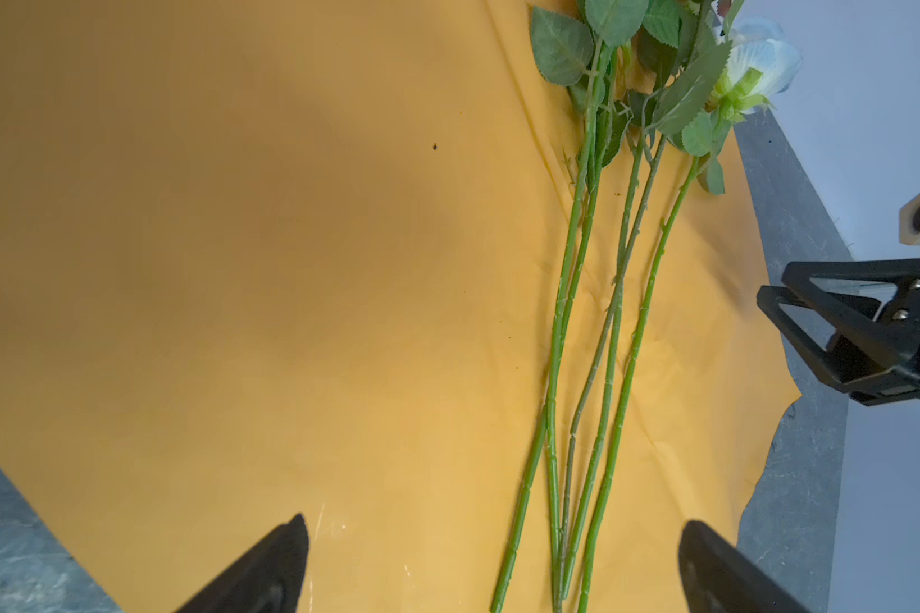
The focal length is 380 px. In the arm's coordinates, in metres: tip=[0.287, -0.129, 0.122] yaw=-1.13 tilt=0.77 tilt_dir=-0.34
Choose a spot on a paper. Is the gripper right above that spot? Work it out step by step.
Paper: at (253, 200)
Spot straight below the gripper: (350, 453)
Offset right in the picture ≈ -0.043 m
Offset up in the picture ≈ 0.108 m
Picture right, in the arm's axes = (cos(yaw), sin(yaw)) = (cos(-1.13), sin(-1.13)) = (0.427, -0.904)
Picture up, in the arm's axes = (-sin(yaw), cos(yaw)) = (0.904, 0.427)
Move = offset right × picture right + offset up × picture up = -0.043 × (0.427, -0.904) + 0.108 × (0.904, 0.427) = (0.079, 0.085) m
New position = tip + move = (0.287, -0.129) + (0.079, 0.085) = (0.366, -0.044) m
Distance to move = √(0.079² + 0.085²) = 0.116 m
Lined up (within 0.02 m)? 0.116 ≥ 0.02, so no
